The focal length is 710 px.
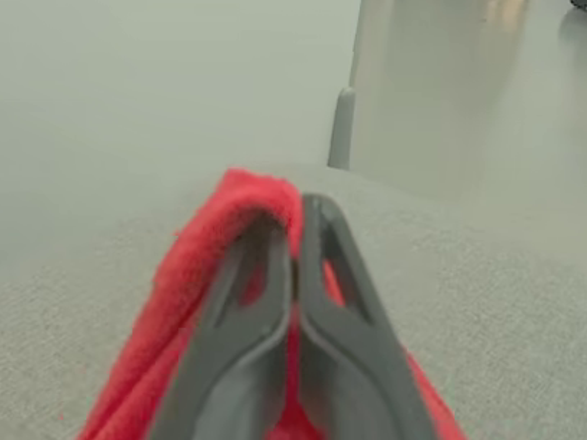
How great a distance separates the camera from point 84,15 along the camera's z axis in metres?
0.694

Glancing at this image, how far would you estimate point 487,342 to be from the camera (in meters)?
0.385

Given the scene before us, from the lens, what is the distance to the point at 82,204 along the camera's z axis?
78.9cm

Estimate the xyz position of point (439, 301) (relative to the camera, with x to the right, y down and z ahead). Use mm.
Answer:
(84, 47, 415)

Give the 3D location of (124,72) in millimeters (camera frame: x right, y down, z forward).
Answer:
(-186, -163, 761)

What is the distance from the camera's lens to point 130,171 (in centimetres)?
82.5

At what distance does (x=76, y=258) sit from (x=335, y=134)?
2.538 feet

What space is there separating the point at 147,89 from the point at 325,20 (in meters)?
0.329

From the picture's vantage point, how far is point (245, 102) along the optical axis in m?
0.943

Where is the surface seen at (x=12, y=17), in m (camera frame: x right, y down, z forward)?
(-0.262, -0.189, 0.636)

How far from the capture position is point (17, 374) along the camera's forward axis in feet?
1.029

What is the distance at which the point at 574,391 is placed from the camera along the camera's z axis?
0.360 meters

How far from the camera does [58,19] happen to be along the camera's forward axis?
67.3cm

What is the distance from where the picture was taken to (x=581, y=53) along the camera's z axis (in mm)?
2493
